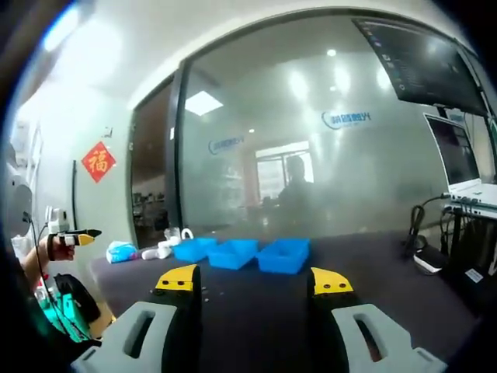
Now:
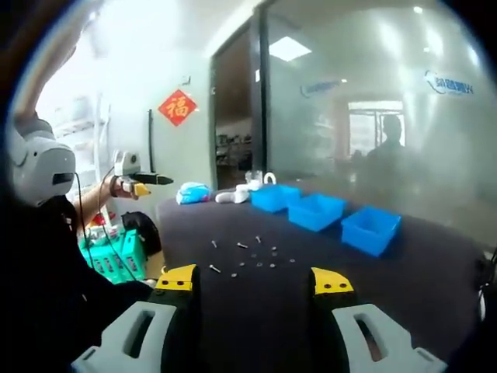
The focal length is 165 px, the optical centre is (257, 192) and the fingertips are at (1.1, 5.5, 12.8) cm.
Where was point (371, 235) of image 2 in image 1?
[285, 259]
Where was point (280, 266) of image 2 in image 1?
[213, 299]
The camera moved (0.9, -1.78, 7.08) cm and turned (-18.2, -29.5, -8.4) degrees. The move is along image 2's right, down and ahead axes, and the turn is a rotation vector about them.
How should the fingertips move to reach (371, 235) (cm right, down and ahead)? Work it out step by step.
In image 1: (285, 259)
Lens distortion: too large to triangulate
Depth by eye ≈ 27.4 cm
Right of the camera ≈ 23.6 cm
Down from the camera ≈ 8.9 cm
From the fingertips = (right, down, depth) − fingertips = (23.6, 8.9, 27.4) − (1.1, 5.5, 12.8) = (22.5, 3.4, 14.6) cm
Between the fingers? no
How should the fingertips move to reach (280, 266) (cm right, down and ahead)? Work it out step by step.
In image 1: (213, 299)
Lens distortion: too large to triangulate
Depth by eye ≈ 28.3 cm
Right of the camera ≈ 4.3 cm
Down from the camera ≈ 13.9 cm
From the fingertips = (right, down, depth) − fingertips = (4.3, 13.9, 28.3) − (1.1, 5.5, 12.8) = (3.2, 8.4, 15.5) cm
Between the fingers? no
